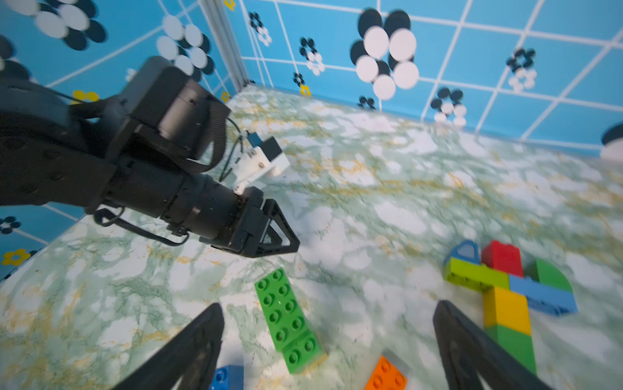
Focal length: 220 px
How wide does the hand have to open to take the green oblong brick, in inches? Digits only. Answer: 1.2
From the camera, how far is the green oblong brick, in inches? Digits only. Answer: 7.5
